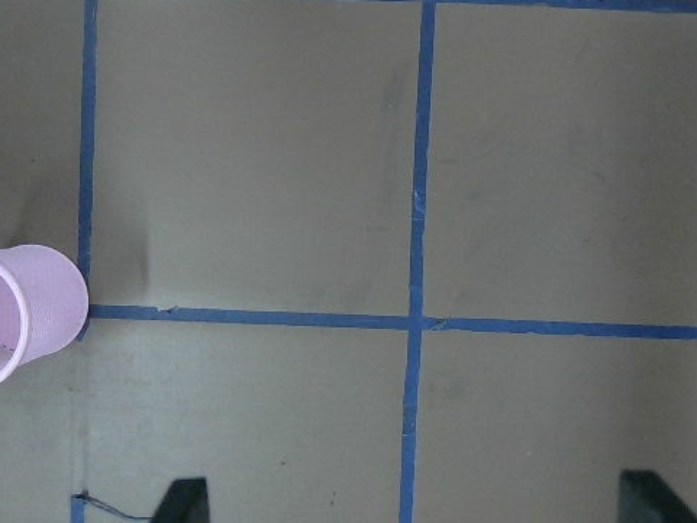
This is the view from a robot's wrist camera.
**Question:** Distance of the spot at (351,274) relative to the spot at (612,29)? Use inches. Format: JSON
**Answer:** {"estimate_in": 10.3}

**Question:** Distance of the spot at (549,29) relative to the spot at (22,106)? Use inches. Format: JSON
**Answer:** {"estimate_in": 15.3}

**Question:** Distance of the spot at (561,129) relative to the spot at (478,228)? Use inches. Format: JSON
**Answer:** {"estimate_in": 3.7}

**Question:** Say the depth of the spot at (22,106). Use inches. Format: JSON
**Answer:** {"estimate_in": 19.4}

**Question:** Tell me the distance from the viewpoint to the spot at (351,274). Use inches. Format: JSON
**Answer:** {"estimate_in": 19.7}

**Question:** How far is the spot at (478,228) from where the picture was taken? Use inches. Format: JSON
**Answer:** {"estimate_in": 19.6}

